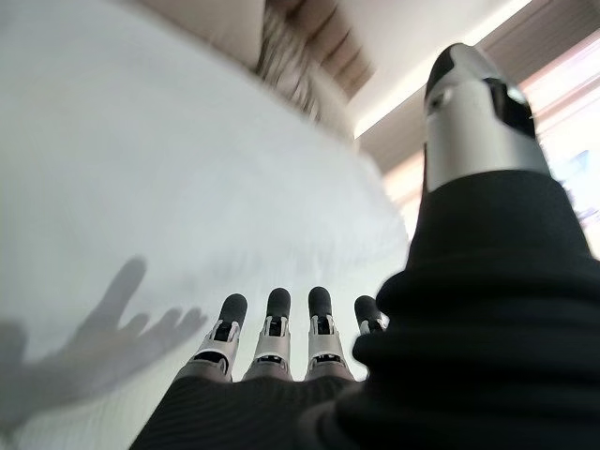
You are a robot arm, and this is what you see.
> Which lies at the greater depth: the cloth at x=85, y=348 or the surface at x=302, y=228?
surface at x=302, y=228
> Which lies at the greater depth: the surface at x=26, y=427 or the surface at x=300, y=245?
surface at x=300, y=245
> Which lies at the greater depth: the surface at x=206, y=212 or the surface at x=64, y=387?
surface at x=206, y=212
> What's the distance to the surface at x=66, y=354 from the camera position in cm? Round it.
20
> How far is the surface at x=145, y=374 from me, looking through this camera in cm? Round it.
22
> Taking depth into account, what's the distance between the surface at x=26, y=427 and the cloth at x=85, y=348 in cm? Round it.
5
